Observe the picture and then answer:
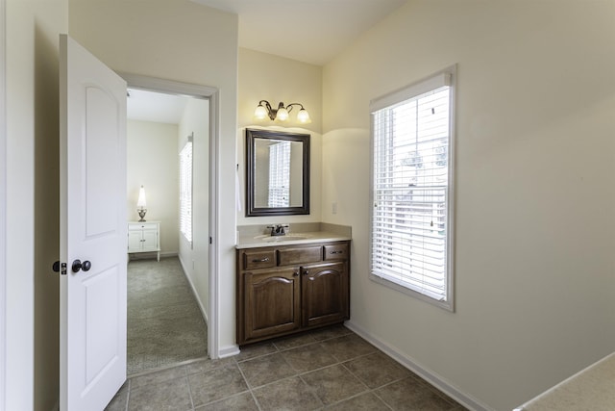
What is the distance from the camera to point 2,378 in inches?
48.9

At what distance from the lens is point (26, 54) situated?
4.74ft

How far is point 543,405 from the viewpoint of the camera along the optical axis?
0.68m

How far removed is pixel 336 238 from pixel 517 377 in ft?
5.60

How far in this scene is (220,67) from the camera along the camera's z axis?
2473 mm

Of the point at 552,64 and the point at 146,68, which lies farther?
the point at 146,68

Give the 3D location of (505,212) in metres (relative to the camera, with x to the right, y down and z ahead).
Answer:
(1.13, 0.04, 1.72)

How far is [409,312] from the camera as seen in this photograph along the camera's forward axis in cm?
233

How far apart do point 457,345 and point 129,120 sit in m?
6.58

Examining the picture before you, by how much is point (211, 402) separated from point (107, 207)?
1394mm

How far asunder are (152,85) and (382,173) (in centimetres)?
193

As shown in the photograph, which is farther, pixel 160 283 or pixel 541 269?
pixel 160 283

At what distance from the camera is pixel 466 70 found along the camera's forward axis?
1.92 m

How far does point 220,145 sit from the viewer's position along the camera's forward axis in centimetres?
247

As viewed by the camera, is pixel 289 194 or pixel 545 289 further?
pixel 289 194

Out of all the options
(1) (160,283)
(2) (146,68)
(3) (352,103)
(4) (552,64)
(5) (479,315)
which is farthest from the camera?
(1) (160,283)

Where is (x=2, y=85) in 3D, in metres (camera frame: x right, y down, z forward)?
(-1.26, -0.50, 1.25)

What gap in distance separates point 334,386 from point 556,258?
1557 mm

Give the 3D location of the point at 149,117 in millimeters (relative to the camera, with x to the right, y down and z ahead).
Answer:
(-3033, -1678, 5816)

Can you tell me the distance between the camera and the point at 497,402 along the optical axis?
68.5 inches

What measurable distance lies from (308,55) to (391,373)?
9.98 ft

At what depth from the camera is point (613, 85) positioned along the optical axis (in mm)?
1309

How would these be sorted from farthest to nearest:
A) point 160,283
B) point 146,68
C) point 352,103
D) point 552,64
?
point 160,283, point 352,103, point 146,68, point 552,64
